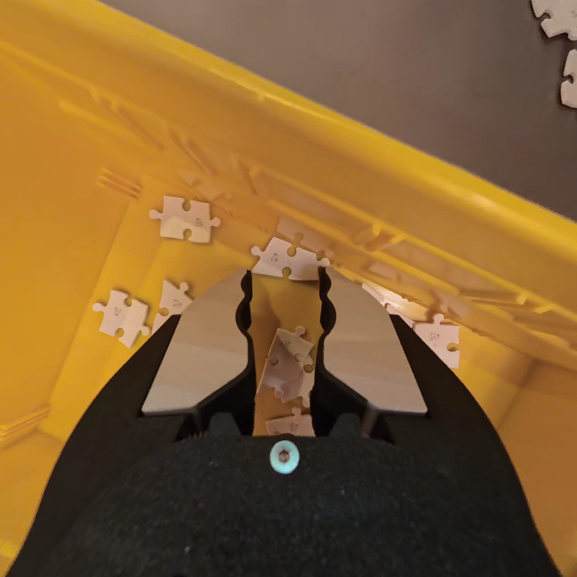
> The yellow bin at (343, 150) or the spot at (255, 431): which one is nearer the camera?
It's the yellow bin at (343, 150).
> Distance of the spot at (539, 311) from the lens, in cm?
It's about 7.3 cm away.
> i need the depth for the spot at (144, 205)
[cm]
14.8 cm from the camera.
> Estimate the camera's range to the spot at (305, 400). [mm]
Maybe 147 mm.
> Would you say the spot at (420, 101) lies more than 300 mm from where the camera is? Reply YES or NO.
NO.
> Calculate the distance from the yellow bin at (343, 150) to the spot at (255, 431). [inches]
I get 6.3 in.
